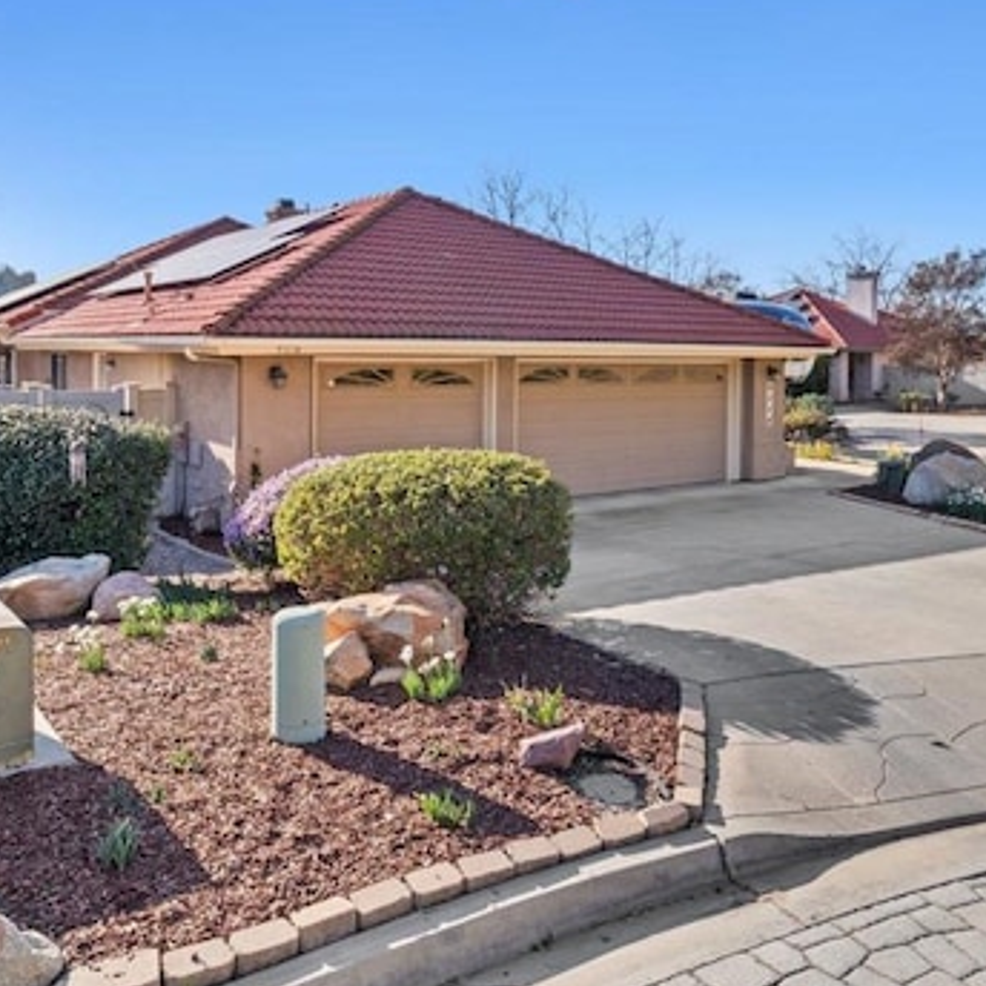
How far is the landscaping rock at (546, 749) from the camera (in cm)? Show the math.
Edges: (516, 754), (583, 739)
Actual size ≈ 32.6 cm
Size in pixels = √((583 − 516)² + (754 − 739)²) = 69 px
Focal length ≈ 970 px
Depth = focal length × actual size / size in pixels = 970 × 32.6 / 69 = 458.3 cm
